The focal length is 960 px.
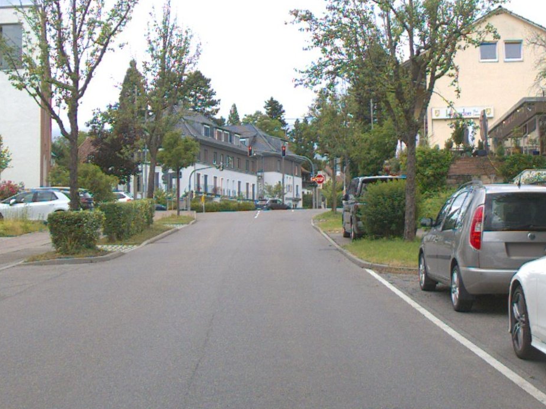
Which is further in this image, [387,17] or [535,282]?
[387,17]

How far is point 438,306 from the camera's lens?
12954 millimetres

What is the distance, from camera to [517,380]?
25.8 feet

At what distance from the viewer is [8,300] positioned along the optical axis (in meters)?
14.3

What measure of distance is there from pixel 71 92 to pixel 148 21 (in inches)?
681

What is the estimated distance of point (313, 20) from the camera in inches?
892

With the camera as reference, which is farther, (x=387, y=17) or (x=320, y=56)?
(x=387, y=17)

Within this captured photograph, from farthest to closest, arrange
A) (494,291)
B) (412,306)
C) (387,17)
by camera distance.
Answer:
(387,17), (412,306), (494,291)

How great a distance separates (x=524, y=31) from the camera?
55.5 m

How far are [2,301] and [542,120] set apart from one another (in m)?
34.7

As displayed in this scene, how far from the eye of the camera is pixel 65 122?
22.4 metres

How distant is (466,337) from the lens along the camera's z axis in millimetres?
10293

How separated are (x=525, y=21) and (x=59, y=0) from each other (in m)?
39.7

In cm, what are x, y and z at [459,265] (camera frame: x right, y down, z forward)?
(249, 78, 1279)

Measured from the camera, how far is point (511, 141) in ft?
167

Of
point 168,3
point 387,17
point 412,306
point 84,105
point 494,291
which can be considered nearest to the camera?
point 494,291

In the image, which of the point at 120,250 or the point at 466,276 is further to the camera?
the point at 120,250

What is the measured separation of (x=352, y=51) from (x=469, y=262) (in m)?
10.2

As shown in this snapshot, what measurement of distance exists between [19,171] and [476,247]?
44.8 metres

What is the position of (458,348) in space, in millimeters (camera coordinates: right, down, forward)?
(1858, 1364, 9577)

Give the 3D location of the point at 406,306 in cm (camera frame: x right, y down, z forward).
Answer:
(180, 132, 1300)

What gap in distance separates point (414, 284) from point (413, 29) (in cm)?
903

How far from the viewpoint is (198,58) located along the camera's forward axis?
38147mm
